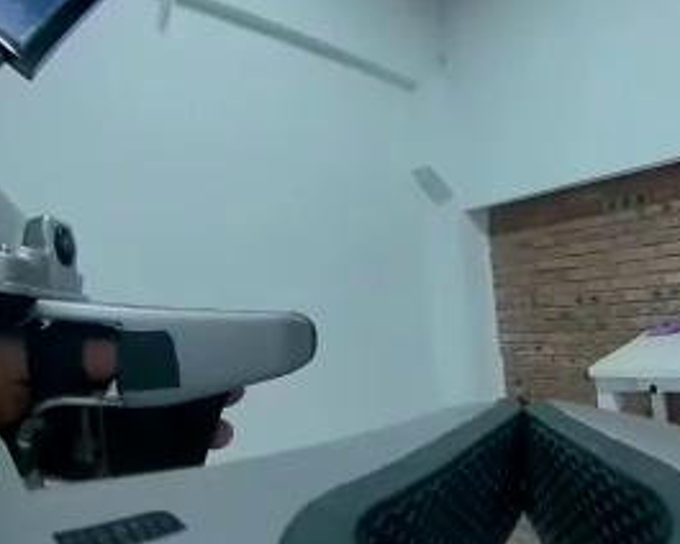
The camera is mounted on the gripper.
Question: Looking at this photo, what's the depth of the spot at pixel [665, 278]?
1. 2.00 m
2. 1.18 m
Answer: 2

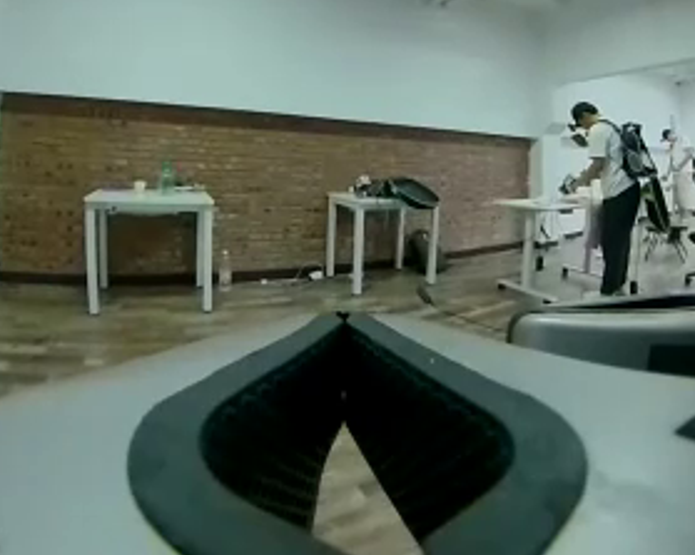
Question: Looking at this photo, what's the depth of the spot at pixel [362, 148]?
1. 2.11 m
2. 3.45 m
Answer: 2

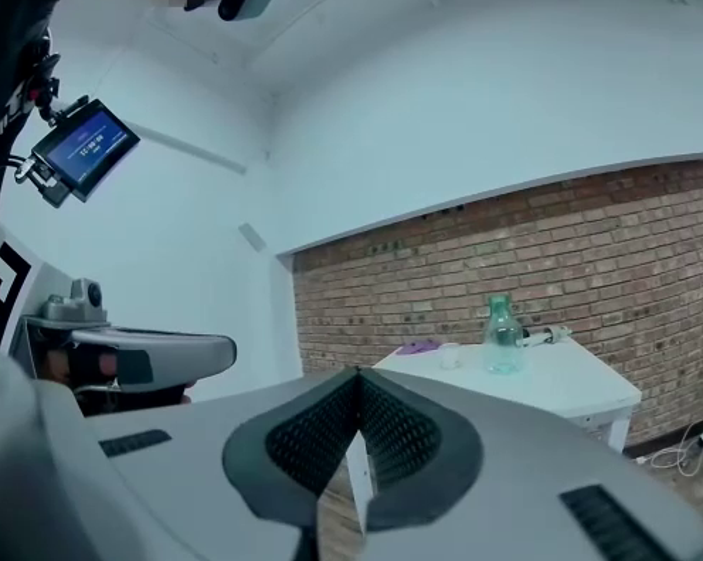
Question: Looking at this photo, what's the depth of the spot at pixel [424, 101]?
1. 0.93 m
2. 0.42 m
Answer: 1

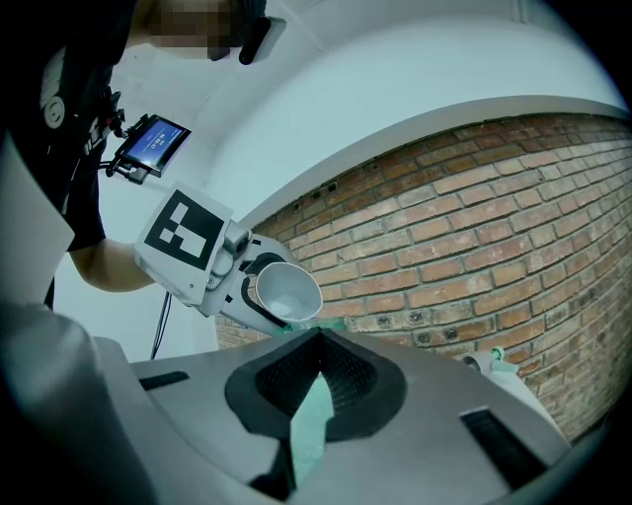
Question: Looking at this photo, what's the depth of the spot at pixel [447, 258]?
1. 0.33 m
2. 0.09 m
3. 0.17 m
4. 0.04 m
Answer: 1

